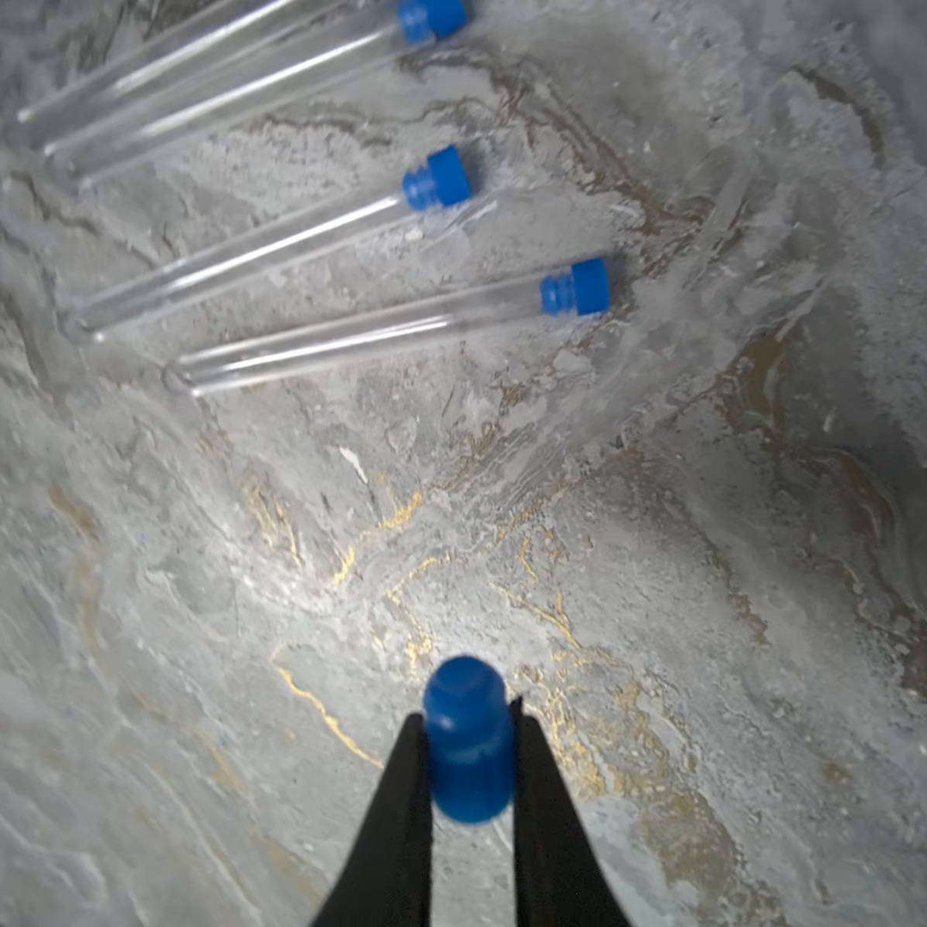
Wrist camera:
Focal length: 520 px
Judging by the image, how wide do you think the loose blue stopper is? (Unit: cm)
Answer:
1.4 centimetres
depth of the loose blue stopper
(Unit: cm)
Answer:
8.1 centimetres or so.
